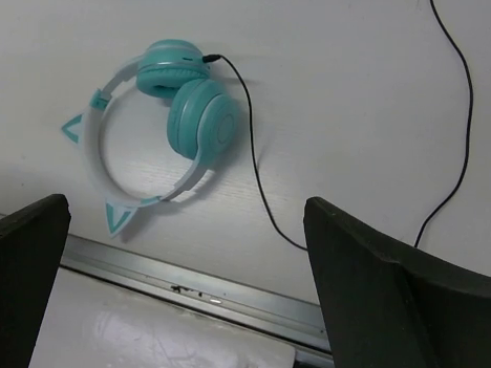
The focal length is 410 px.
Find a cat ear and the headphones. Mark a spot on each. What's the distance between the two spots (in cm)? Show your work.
Cat ear: pixel (118, 214), depth ≈ 48.2 cm
Headphones: pixel (173, 69), depth ≈ 44.5 cm
Gap across the image ≈ 17.5 cm
Depth gap = 48.2 - 44.5 = 3.7 cm
Distance = √(gap across the image² + depth gap²) = √(17.5² + 3.7²) = 17.9 cm
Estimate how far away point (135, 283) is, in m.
0.48
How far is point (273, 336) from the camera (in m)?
0.42
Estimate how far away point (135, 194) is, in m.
0.51
